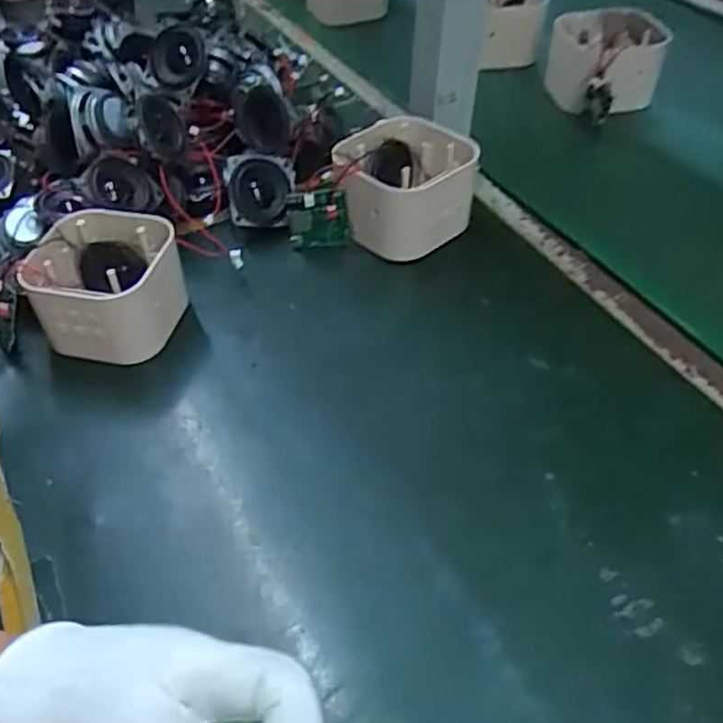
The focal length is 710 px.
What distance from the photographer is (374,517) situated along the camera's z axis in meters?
0.377

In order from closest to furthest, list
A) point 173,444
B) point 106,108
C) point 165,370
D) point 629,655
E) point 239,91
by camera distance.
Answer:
point 629,655 → point 173,444 → point 165,370 → point 106,108 → point 239,91

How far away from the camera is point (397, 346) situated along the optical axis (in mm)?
469

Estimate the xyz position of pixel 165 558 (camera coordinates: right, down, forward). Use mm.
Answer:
(-105, 106, 364)

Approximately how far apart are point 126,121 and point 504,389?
0.338 meters

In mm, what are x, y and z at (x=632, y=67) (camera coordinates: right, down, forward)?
(240, -260, 683)

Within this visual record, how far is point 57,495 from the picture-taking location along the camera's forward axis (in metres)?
0.391

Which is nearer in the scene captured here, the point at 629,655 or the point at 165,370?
the point at 629,655

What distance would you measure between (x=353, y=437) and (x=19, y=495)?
0.649 ft

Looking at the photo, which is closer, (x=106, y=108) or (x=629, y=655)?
(x=629, y=655)

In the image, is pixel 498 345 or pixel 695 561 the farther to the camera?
pixel 498 345

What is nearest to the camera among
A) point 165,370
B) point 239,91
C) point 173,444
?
point 173,444

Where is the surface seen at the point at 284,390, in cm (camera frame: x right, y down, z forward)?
(-5.0, 1.9, 45.0)

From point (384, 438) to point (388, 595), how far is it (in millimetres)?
99

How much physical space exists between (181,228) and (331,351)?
168mm

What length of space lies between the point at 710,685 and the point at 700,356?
0.216 metres

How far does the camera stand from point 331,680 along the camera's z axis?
12.59 inches

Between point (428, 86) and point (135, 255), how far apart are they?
0.267 metres

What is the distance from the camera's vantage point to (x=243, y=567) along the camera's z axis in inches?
14.16

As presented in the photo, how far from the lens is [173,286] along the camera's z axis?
0.462 meters

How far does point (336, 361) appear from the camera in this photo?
0.464 metres

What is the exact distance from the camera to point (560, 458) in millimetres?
406

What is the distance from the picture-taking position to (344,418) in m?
0.429
